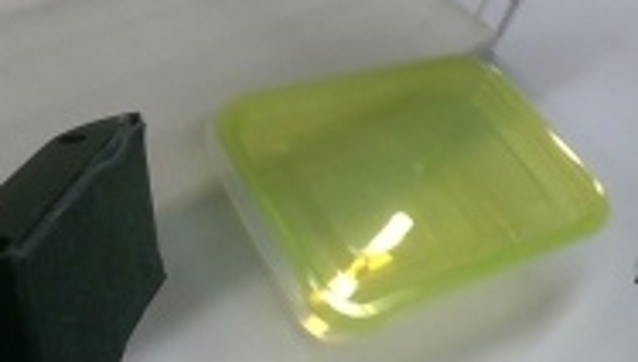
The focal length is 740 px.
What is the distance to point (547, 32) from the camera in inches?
18.68

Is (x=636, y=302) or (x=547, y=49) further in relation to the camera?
(x=547, y=49)

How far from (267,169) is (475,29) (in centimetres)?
20.9

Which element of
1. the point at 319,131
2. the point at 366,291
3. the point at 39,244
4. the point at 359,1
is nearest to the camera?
the point at 39,244

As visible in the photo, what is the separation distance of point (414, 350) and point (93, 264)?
0.731ft

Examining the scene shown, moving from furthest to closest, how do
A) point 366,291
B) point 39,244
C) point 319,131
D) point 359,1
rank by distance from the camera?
point 359,1 → point 319,131 → point 366,291 → point 39,244

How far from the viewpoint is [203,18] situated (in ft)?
1.23

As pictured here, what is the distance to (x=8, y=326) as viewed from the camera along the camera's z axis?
7.3 cm

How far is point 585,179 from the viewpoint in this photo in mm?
308

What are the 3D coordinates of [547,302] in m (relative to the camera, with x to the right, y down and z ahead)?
(0.103, 0.054, 0.326)

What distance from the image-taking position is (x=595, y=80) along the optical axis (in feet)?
1.49

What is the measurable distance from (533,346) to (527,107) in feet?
0.35

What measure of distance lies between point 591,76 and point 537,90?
1.95 inches

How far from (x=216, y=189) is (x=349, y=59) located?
0.11 m

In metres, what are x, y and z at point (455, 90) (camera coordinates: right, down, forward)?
(0.063, -0.041, 0.336)

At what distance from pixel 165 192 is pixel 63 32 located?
10.0 centimetres

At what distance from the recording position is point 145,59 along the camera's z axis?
0.35 m

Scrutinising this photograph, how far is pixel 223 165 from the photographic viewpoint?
281mm

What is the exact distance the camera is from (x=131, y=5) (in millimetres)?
369

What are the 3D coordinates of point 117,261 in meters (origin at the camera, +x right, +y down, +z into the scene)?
(-0.025, 0.010, 0.094)

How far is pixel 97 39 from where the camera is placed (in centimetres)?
34.7

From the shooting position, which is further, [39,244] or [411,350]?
[411,350]

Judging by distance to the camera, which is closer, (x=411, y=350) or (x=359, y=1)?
(x=411, y=350)
